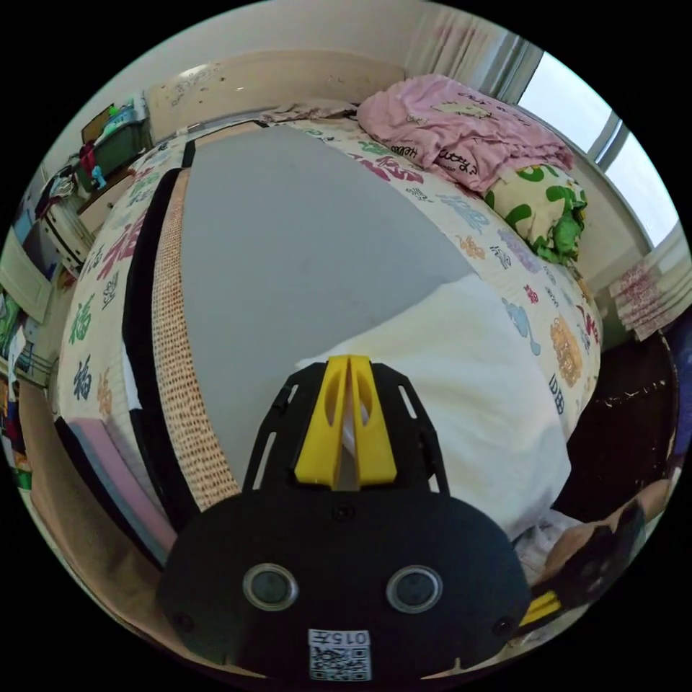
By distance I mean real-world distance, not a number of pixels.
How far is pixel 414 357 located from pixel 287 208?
1.000 feet

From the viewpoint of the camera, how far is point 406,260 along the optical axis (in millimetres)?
276

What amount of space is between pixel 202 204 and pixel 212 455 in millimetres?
444

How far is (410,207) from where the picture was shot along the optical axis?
1.110ft

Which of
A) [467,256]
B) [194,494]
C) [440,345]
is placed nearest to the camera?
[194,494]

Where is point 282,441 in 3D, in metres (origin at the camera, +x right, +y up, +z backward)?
(-0.025, -0.034, -0.070)

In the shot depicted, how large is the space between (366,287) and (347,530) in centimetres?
24.4

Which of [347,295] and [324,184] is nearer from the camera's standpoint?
[347,295]

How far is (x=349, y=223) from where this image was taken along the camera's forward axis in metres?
0.283

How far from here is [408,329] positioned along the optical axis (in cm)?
24.0

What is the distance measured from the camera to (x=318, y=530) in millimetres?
41

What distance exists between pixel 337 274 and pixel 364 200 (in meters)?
0.198

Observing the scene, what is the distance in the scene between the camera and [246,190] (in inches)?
11.25

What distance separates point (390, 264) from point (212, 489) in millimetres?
349

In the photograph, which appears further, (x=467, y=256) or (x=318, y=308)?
(x=467, y=256)

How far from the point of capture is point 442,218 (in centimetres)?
35.6

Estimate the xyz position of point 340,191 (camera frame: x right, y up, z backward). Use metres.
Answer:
(-0.014, 0.305, -0.311)

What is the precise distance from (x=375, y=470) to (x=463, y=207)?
2.087ft

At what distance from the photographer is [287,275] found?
23.5cm

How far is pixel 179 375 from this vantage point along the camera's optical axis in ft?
0.577

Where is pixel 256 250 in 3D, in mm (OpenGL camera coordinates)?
(-126, 140, -241)

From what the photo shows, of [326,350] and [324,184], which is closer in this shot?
[326,350]

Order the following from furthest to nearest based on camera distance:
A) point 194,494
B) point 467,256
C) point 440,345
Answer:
point 467,256 → point 440,345 → point 194,494
